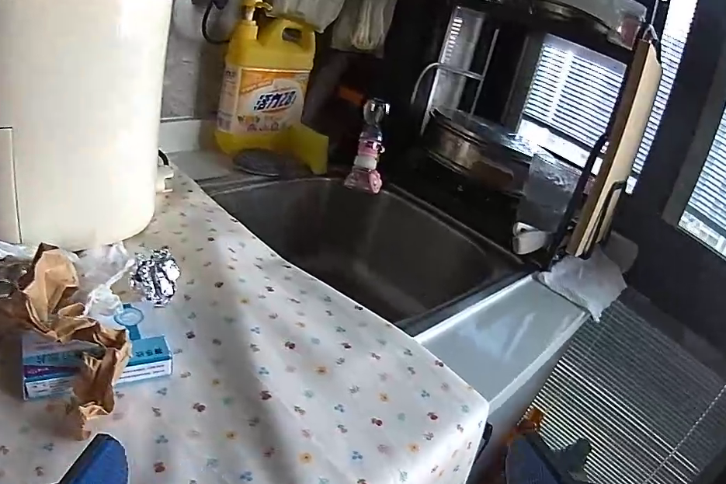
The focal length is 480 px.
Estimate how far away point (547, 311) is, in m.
0.516
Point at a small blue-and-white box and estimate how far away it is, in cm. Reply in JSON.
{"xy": [147, 360], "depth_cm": 30.5}
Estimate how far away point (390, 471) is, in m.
0.293
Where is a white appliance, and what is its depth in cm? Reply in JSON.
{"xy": [58, 116], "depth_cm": 32.9}
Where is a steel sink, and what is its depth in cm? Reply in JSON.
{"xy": [376, 241], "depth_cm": 73.5}
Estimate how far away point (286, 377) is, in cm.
33.6
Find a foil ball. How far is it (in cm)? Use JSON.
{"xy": [157, 276], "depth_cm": 37.3}
